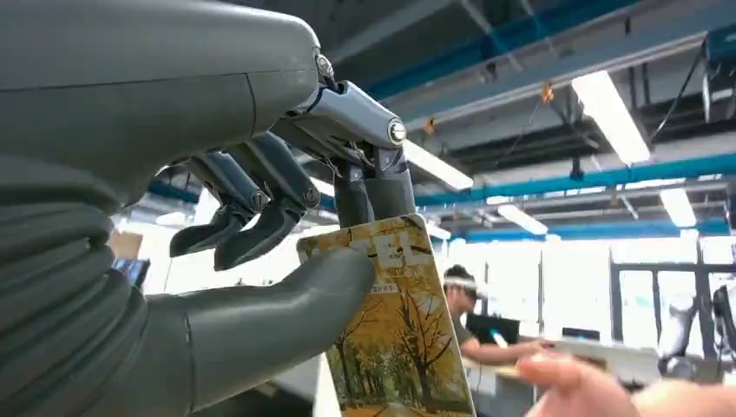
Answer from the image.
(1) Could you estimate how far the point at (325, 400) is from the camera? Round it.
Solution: 0.46 m
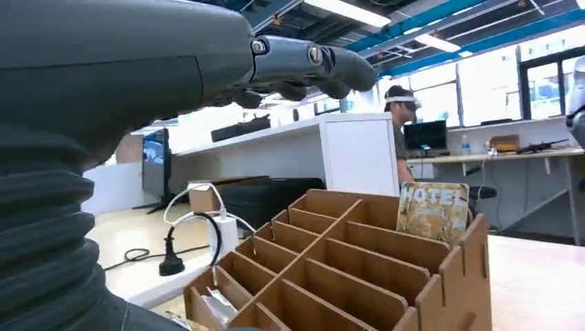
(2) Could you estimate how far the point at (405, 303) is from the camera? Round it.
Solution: 0.16 m
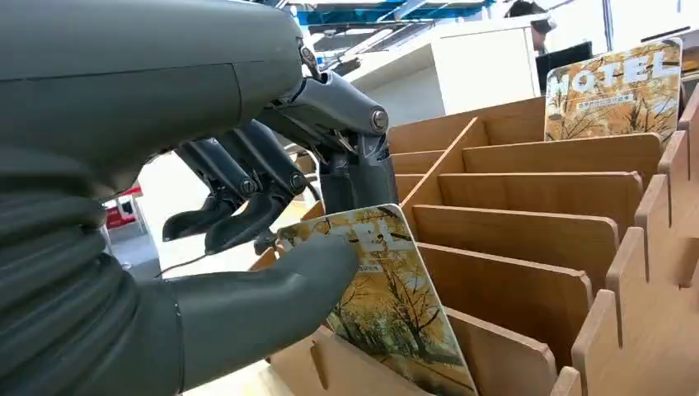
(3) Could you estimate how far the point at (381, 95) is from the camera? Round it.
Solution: 0.78 m
